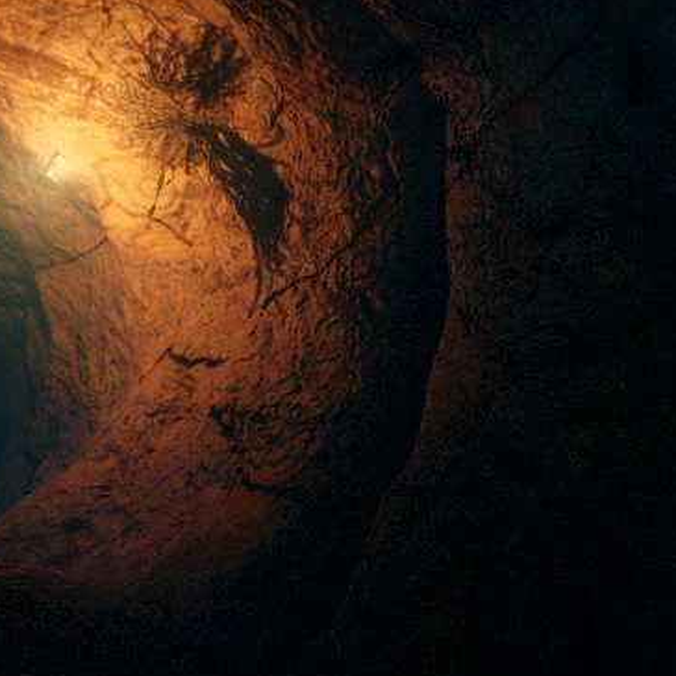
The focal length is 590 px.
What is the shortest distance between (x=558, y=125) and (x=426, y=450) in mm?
2421

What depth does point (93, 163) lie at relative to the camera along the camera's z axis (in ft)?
23.9

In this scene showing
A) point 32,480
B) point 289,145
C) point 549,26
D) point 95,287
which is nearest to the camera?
point 549,26

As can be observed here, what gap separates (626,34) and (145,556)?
5.27 metres

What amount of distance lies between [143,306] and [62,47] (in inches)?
120

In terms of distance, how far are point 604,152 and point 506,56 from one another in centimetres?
106

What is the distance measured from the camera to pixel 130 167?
7.34 m

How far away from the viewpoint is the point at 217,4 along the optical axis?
4.65 meters

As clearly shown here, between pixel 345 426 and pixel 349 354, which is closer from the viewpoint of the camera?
pixel 345 426

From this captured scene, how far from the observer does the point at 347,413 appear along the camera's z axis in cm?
471

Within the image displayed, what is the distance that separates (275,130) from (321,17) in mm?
1497

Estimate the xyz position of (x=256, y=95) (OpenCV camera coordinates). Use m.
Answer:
(-0.82, -2.38, 5.84)

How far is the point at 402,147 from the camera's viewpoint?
5.25 m

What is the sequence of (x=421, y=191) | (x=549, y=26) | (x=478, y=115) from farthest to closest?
(x=421, y=191), (x=478, y=115), (x=549, y=26)

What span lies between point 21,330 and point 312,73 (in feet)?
23.6

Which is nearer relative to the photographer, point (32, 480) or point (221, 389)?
point (221, 389)

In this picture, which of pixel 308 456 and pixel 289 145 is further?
pixel 289 145

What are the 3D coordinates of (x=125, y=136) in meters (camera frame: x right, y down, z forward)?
(-2.47, -2.32, 6.73)

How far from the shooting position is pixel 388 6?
4365 mm

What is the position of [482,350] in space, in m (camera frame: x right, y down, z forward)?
(0.98, 0.09, 4.12)

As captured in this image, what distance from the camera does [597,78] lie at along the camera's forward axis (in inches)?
160

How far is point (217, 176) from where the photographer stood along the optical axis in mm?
6718

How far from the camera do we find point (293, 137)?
585cm
